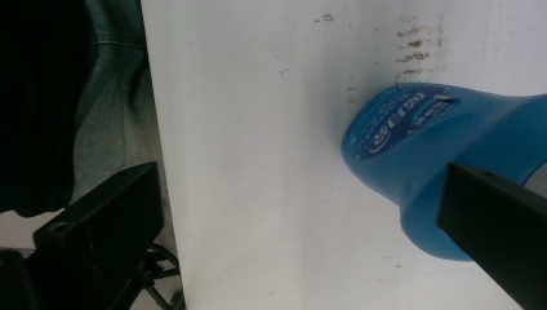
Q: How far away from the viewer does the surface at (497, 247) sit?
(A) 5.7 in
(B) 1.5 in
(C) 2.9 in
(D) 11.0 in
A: C
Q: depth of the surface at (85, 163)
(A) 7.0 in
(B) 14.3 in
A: B
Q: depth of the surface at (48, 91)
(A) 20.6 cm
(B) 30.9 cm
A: B
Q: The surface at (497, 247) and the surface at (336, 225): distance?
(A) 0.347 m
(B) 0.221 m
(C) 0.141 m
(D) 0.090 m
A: B
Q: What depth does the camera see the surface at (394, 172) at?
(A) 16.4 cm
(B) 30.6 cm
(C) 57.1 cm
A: A
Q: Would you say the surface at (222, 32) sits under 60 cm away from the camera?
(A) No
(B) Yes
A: B
